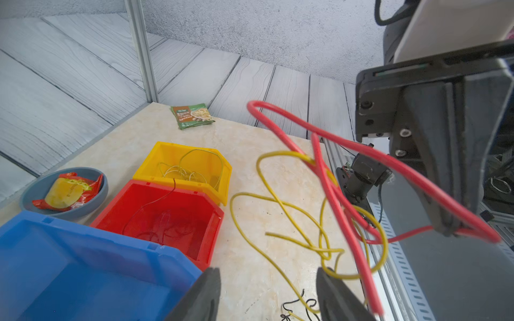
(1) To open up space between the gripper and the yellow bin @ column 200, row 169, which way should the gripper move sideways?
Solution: Right
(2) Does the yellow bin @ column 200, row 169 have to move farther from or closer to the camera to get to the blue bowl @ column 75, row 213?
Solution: Closer
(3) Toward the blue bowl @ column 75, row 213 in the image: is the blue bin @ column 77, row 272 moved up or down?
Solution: Up
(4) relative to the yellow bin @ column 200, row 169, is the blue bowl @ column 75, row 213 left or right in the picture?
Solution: Left
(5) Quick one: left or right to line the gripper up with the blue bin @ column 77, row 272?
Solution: Left
